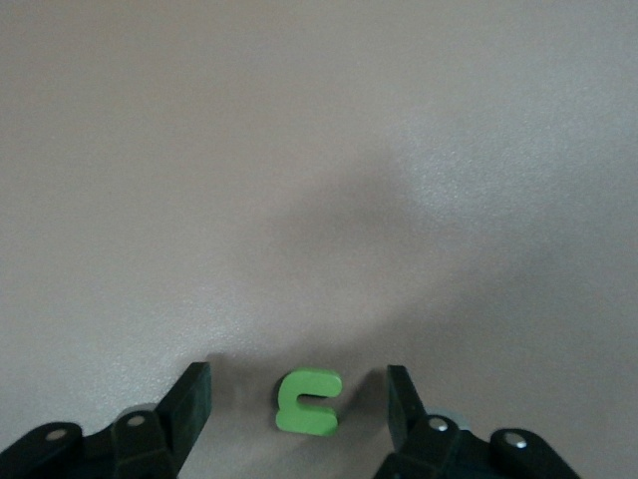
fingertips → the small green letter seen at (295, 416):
1.5 centimeters
